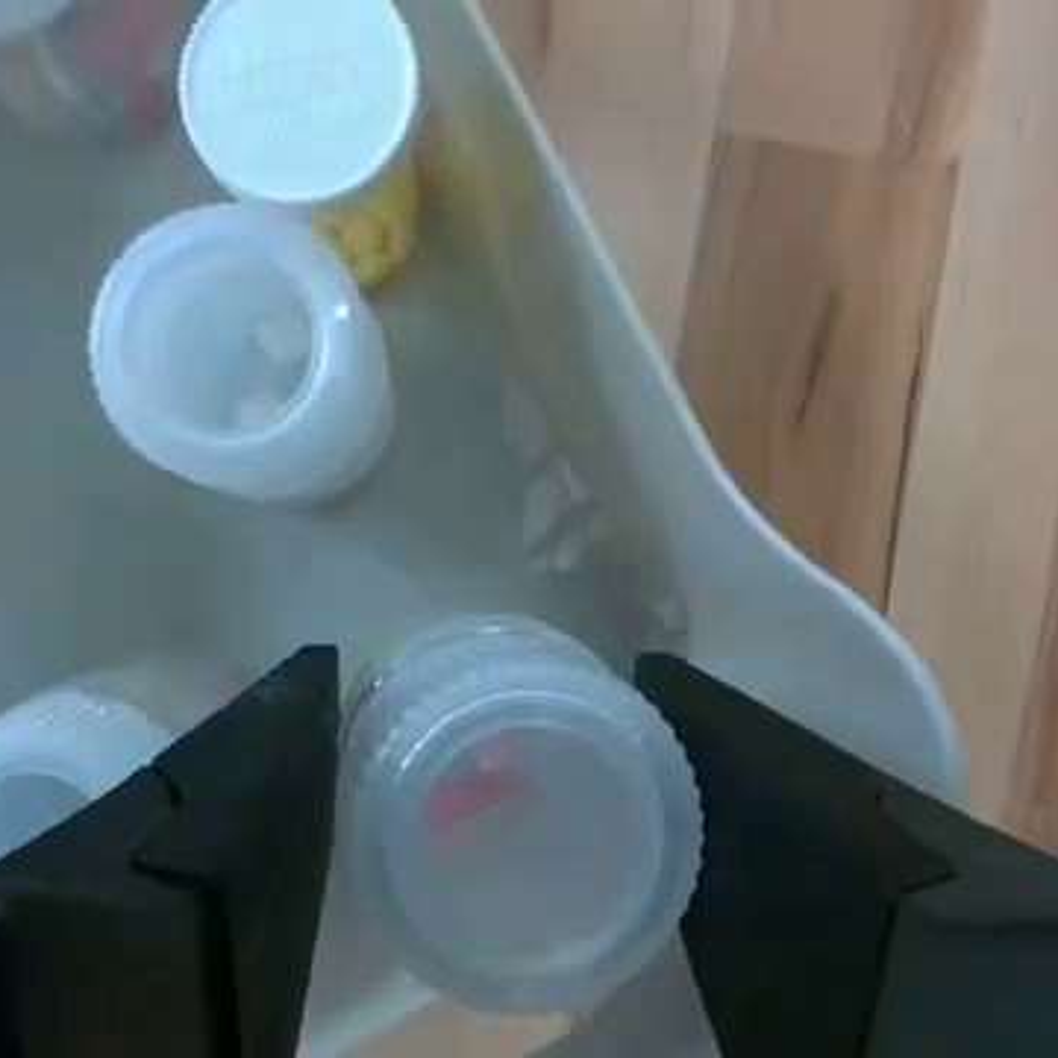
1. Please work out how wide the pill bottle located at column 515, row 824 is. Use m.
About 0.031 m.
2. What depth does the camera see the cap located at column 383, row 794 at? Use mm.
About 85 mm.
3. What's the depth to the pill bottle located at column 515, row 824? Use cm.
About 8.5 cm.
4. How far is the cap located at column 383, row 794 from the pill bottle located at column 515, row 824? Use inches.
About 0.5 in.
